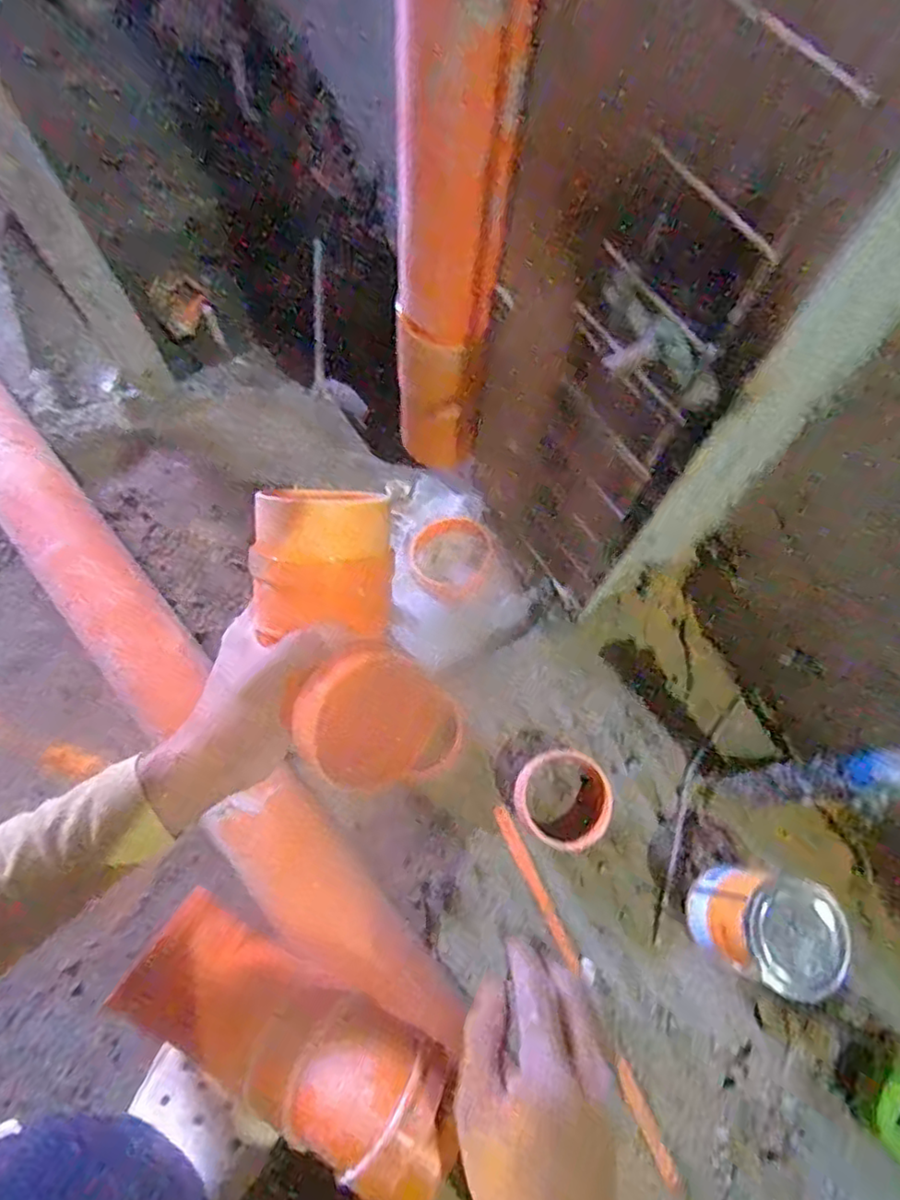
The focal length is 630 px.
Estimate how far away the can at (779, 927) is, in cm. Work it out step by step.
Endpoints: (693, 883), (847, 976)
Real span ~ 14.9 cm
Span in pixels = sqrt((847 - 693)**2 + (976 - 883)**2) = 180 px
Distance = focal length * real span / span in pixels = 630 * 14.9 / 180 = 52.1 cm
